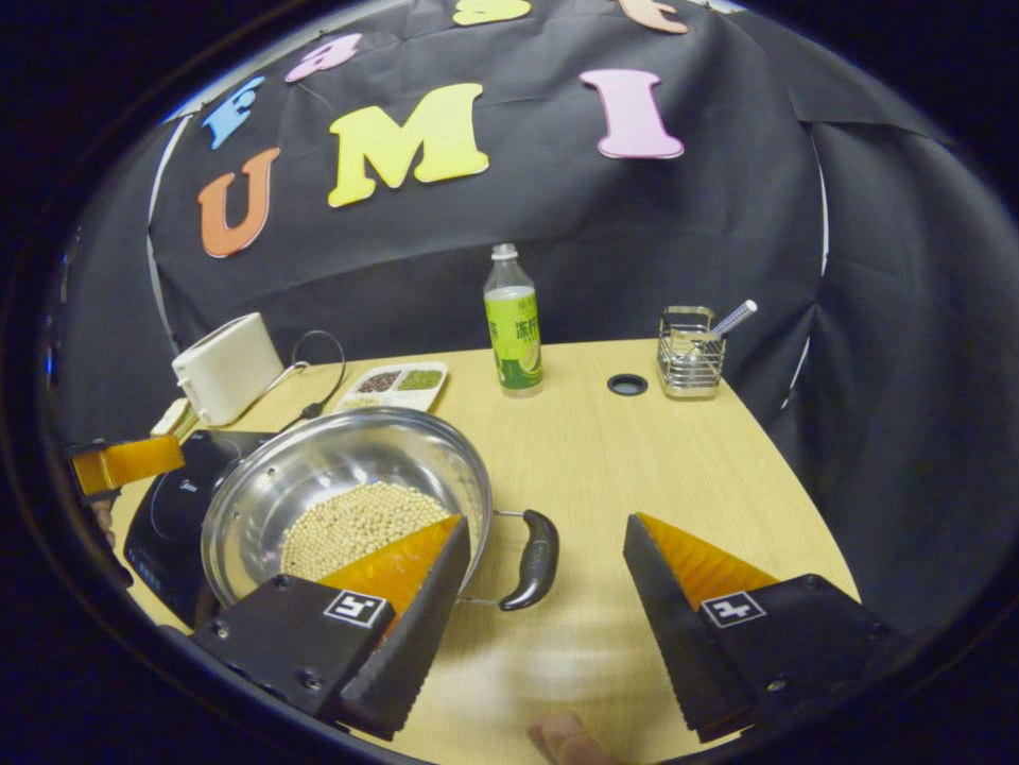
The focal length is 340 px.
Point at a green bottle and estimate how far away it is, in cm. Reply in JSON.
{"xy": [512, 299], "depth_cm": 37.6}
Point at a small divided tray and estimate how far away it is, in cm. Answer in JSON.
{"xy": [398, 384], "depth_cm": 49.0}
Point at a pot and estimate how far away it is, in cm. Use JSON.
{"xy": [389, 444], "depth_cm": 31.4}
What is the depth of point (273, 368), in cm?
55.4
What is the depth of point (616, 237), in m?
0.588
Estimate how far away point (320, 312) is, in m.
0.649
